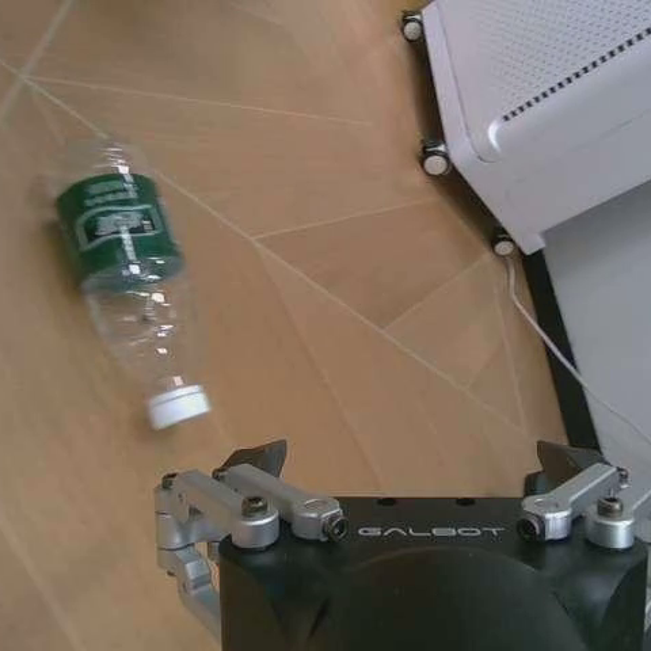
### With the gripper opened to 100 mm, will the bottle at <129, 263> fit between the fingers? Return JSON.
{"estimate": true}

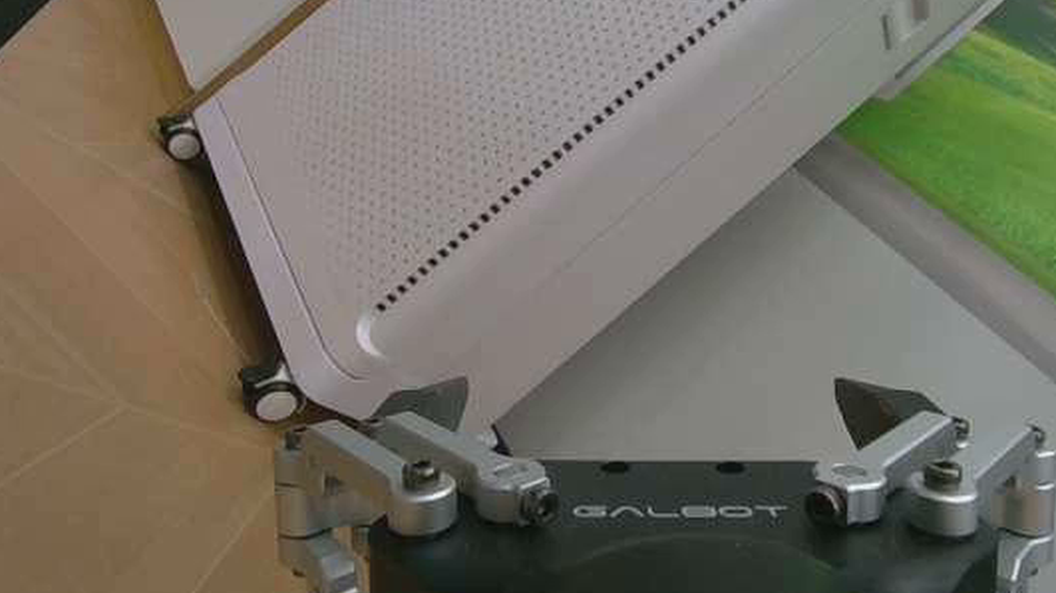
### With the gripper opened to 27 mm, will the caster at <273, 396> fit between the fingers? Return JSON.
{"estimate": false}

